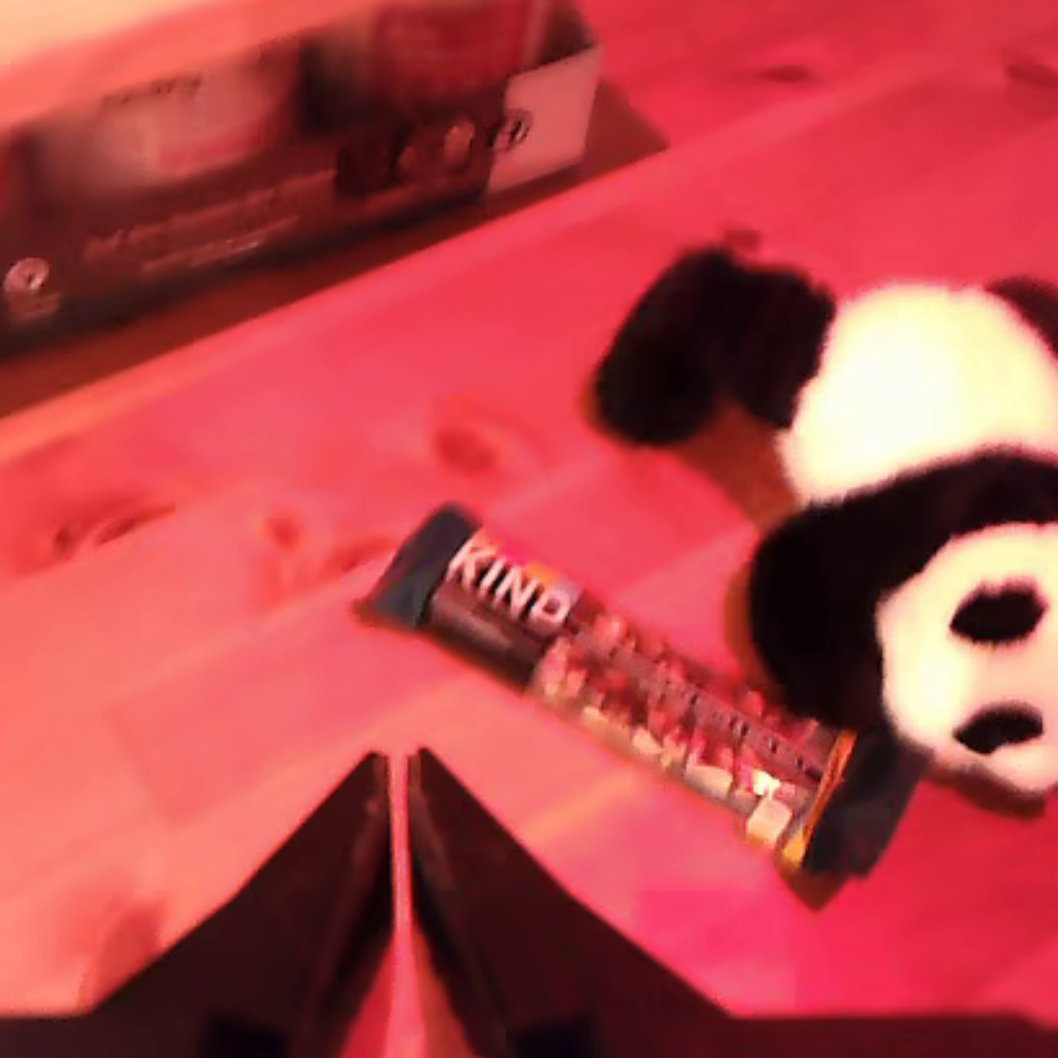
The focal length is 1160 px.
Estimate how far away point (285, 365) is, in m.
0.42
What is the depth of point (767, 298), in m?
0.37
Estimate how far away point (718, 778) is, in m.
0.33
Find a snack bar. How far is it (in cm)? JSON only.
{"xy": [638, 692], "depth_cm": 33.6}
